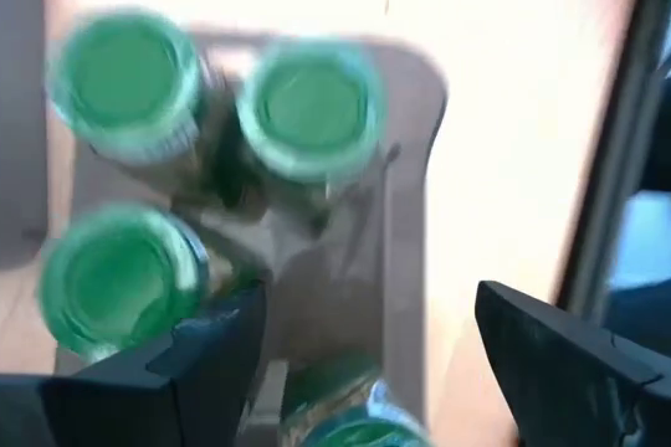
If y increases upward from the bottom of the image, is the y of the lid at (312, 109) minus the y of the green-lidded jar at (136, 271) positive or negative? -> positive
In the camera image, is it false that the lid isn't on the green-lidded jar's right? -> yes
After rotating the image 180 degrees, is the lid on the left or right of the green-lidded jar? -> left
